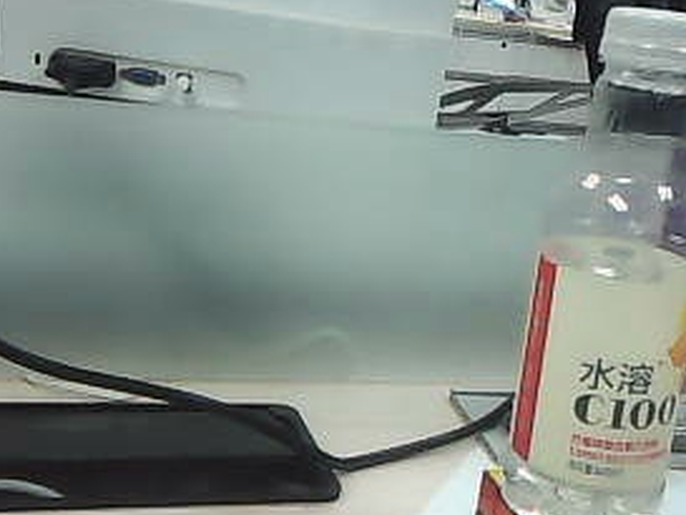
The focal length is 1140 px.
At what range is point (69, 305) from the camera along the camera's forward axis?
2.156 ft

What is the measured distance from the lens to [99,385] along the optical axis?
54.3 centimetres

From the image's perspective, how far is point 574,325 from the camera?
0.424 meters

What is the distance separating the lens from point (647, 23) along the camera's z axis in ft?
1.297

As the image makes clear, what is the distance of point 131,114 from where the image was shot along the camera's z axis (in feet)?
2.059

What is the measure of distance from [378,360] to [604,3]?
1.650 m

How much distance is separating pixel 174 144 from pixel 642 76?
31.1cm

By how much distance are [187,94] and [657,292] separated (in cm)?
43.9

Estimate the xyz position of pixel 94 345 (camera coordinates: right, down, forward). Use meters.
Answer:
(-0.145, 0.051, 0.670)

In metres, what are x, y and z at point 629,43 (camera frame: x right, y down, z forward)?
(0.101, -0.075, 0.399)

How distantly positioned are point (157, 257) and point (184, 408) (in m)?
0.098

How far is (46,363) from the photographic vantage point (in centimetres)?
52.4

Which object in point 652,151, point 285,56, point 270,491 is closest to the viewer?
point 652,151

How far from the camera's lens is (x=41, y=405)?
607 millimetres

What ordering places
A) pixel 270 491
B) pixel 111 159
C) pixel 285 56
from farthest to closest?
pixel 285 56 > pixel 111 159 > pixel 270 491

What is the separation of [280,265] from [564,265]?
0.933 ft

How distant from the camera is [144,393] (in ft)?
1.851

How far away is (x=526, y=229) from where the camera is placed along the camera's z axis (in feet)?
2.335

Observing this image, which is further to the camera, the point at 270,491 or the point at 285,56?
the point at 285,56

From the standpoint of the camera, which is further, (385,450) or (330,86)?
(330,86)

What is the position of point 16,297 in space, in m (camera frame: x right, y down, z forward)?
(-0.184, 0.023, 0.646)

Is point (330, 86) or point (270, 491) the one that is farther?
point (330, 86)

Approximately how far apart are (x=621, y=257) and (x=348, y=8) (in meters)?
0.414
